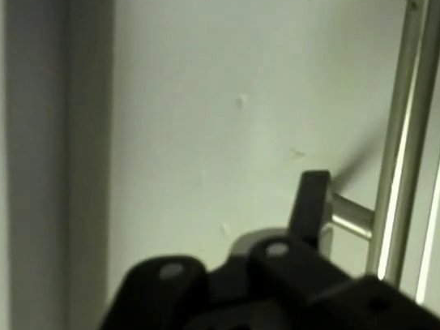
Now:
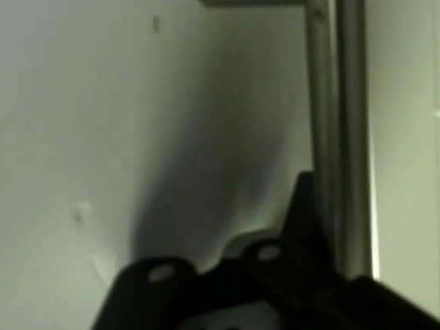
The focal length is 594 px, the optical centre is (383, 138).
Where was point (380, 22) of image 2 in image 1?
out of view
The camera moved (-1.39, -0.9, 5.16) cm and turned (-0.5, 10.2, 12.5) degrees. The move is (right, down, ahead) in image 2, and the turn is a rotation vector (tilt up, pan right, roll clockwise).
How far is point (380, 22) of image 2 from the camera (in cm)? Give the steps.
Same point in image 1: out of view, so can't triangulate
Estimated depth ≈ 21.9 cm
